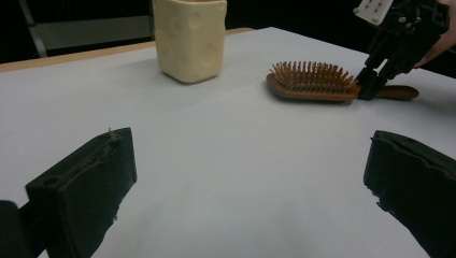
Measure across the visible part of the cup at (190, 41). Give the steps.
Real size: about 9.8 cm
Endpoints: (156, 41), (224, 41)
Apparent size = 224 - 156 = 68 px
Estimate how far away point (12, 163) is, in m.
0.197
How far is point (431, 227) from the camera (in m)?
0.065
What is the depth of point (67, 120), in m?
0.252
